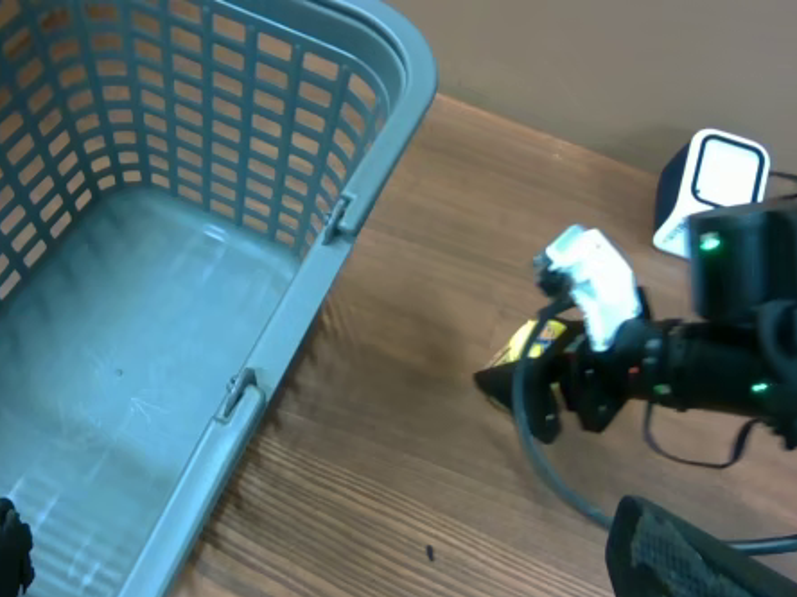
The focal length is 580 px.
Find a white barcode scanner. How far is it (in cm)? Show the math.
Position in the image: (715, 176)
Edges: (653, 241), (752, 142)
Size in the image = √((752 - 653)² + (241 - 142)²) = 140 px
Actual size ≈ 14.6 cm
Depth = focal length · actual size / size in the image = 580 · 14.6 / 140 = 60.5 cm
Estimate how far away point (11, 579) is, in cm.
9.1
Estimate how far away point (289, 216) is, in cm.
52.1
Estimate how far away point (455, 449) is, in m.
0.527
